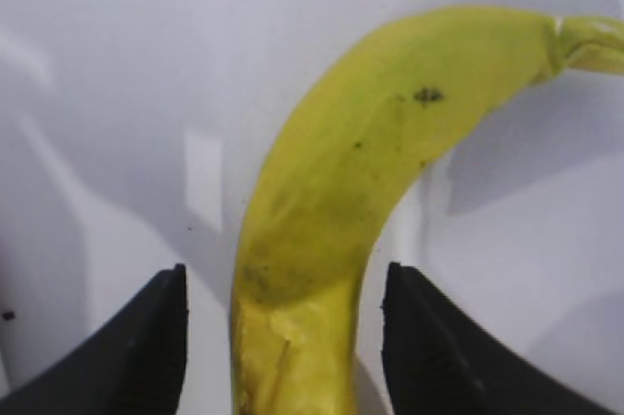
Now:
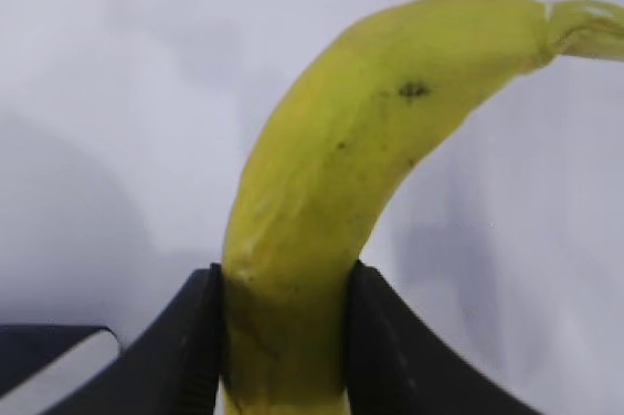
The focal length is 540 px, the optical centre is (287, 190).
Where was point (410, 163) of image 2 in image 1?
moved
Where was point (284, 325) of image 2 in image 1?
moved
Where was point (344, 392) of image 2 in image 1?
moved
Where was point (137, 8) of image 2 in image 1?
out of view
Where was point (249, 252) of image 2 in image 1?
moved
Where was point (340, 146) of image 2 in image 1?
moved
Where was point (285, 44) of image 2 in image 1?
out of view
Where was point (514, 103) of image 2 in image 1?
out of view
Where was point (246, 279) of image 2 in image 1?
moved
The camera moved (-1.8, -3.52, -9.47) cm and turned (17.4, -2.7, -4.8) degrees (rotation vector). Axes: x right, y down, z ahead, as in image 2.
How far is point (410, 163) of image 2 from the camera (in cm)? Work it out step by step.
Same point in image 1: it moved, so can't triangulate
Depth ~ 10.8 cm
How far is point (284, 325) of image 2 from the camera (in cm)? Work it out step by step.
Same point in image 1: it moved, so can't triangulate
Depth ~ 10.7 cm
